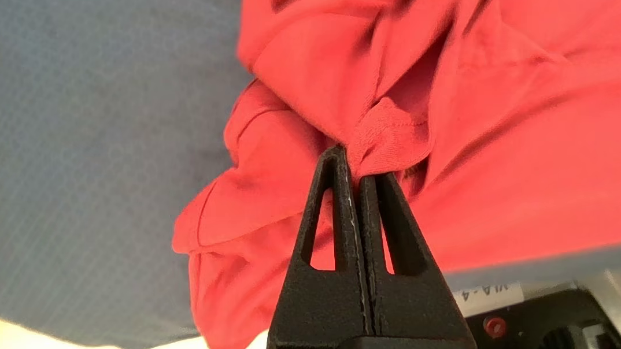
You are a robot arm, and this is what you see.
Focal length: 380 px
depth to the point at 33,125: 23.1 cm
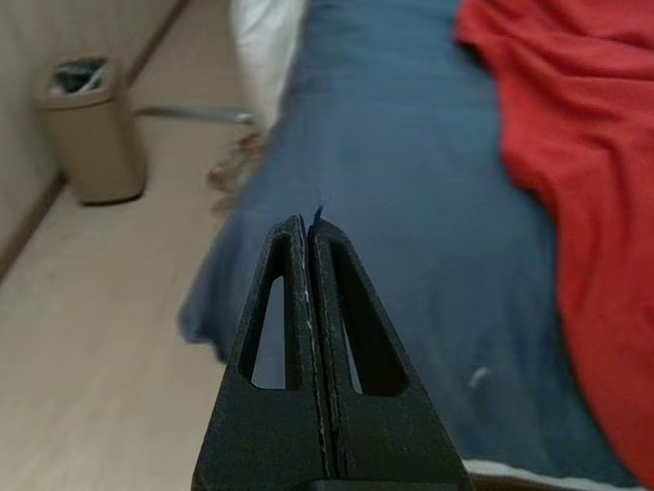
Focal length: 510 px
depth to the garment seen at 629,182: 34.0 cm
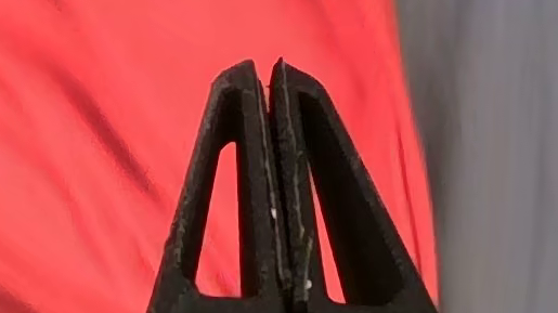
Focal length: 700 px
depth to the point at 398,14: 21.0 cm
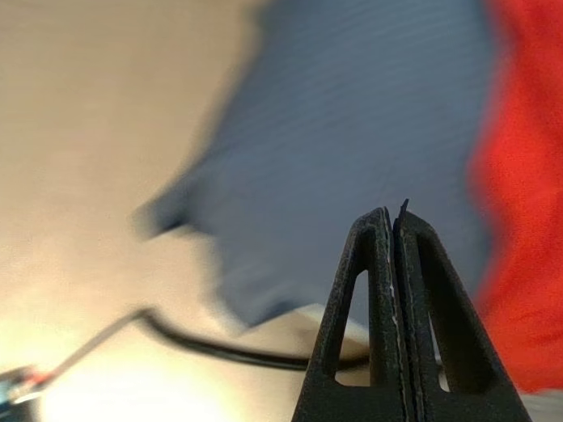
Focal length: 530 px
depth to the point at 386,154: 36.7 cm
